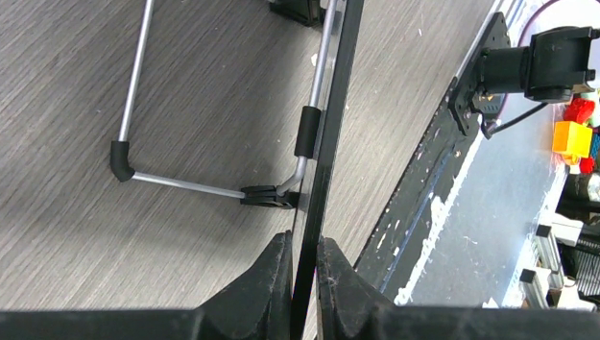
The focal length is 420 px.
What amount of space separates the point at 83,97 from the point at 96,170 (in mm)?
44

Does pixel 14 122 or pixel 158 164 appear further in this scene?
pixel 158 164

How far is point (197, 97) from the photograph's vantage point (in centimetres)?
29.9

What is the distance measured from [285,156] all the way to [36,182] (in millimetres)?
188

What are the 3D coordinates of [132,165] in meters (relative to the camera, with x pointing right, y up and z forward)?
(-0.109, 0.003, 0.272)

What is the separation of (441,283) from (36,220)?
0.524 metres

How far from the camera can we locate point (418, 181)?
1.714 ft

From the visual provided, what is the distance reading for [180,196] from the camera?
29.7 centimetres

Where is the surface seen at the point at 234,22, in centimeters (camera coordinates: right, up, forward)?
(-4.9, 11.0, 31.6)

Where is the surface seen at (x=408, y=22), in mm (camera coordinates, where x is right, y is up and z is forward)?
(123, 167, 477)

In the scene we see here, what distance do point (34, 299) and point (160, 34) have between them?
18.0 cm

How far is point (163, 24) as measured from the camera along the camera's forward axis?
27.9 cm

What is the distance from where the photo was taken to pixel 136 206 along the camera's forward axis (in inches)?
10.84

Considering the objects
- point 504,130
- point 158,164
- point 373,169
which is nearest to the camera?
point 158,164

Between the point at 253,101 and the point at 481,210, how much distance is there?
48.7 centimetres

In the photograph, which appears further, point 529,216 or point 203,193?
point 529,216

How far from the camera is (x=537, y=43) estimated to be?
1.728 ft

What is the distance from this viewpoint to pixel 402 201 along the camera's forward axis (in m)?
0.501

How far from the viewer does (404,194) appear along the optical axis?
0.505m

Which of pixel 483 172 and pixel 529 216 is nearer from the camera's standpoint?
pixel 483 172

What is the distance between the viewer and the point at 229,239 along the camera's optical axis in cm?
33.0

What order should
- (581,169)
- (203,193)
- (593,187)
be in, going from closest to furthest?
(203,193)
(581,169)
(593,187)

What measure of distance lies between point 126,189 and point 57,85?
7.3 cm
